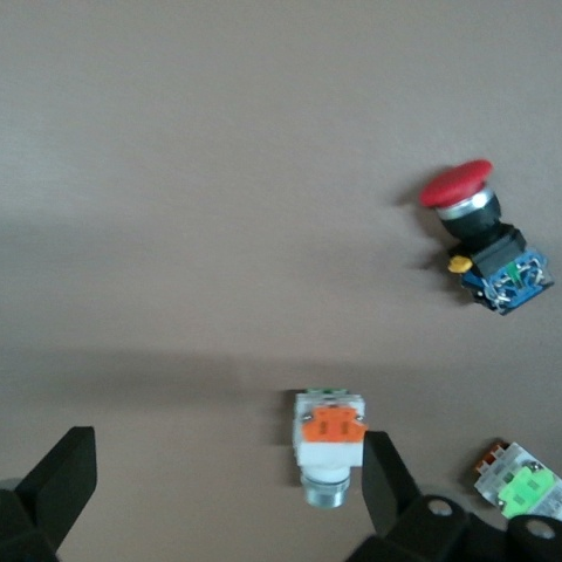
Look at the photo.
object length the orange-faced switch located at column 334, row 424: 33 mm
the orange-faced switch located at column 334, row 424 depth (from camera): 244 mm
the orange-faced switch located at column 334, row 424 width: 19 mm
